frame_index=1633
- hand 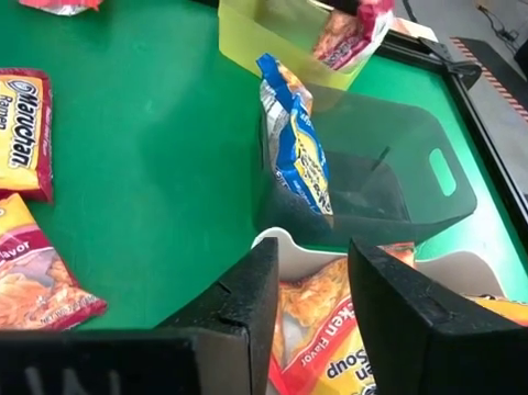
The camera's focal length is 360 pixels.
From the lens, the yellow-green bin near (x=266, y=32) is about forty-one centimetres away.
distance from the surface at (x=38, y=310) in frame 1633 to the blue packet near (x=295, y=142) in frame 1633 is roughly nineteen centimetres
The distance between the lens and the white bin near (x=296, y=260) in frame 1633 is twenty-six centimetres.
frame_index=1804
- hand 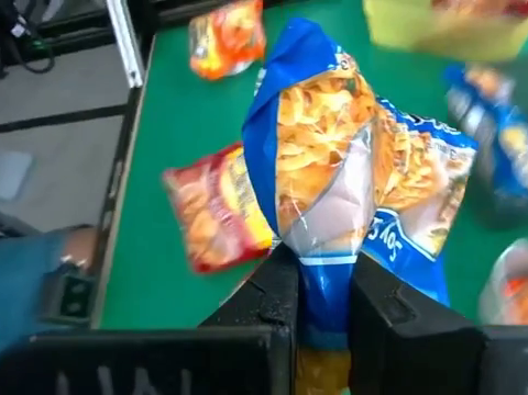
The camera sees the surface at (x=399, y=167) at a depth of ten centimetres.
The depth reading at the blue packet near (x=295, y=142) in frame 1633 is twenty-five centimetres.
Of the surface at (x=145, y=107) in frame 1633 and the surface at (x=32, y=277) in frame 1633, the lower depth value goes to the surface at (x=32, y=277) in frame 1633.
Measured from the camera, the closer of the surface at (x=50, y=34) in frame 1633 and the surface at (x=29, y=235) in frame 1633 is the surface at (x=29, y=235) in frame 1633.
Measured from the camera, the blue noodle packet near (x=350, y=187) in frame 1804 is eight centimetres away.
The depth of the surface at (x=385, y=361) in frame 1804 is six centimetres.
